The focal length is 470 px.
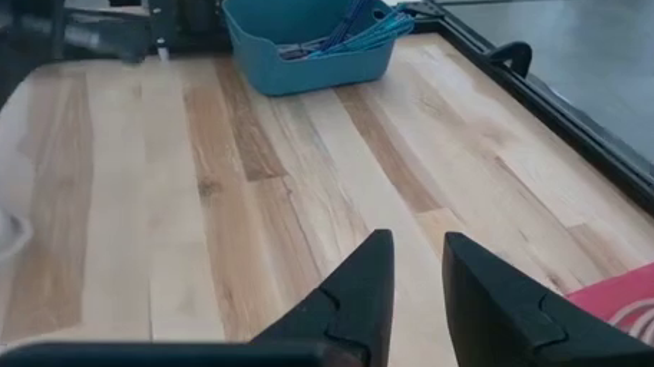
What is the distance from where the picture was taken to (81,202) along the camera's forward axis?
0.415 m

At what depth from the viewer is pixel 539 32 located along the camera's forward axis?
10.402ft

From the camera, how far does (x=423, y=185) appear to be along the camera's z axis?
444mm

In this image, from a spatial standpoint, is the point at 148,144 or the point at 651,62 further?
the point at 651,62

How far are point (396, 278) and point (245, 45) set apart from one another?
1.026 ft

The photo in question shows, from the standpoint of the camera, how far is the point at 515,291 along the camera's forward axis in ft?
0.236

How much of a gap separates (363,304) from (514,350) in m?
0.022

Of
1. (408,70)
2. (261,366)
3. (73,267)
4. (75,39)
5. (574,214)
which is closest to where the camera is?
(261,366)

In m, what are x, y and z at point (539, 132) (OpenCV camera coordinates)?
(0.251, -0.060, 0.523)

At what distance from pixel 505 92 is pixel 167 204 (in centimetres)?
43.5

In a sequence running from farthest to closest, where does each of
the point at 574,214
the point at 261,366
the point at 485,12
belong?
the point at 485,12
the point at 574,214
the point at 261,366

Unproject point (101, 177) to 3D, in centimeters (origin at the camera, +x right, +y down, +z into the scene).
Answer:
(-20.2, -0.6, 44.2)

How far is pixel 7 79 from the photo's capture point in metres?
0.345

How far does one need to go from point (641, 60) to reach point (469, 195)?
3177mm

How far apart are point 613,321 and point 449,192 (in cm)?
18.3

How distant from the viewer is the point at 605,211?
0.420m

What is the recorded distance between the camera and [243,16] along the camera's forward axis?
609 mm

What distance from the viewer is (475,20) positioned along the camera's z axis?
10.728 feet

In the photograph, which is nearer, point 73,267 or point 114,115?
point 73,267

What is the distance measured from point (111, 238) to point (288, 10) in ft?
1.266

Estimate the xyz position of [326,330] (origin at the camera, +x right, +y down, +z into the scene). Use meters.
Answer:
(0.000, 0.019, 0.062)

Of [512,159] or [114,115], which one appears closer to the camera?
[512,159]

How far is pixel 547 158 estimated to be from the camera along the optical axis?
19.02 inches
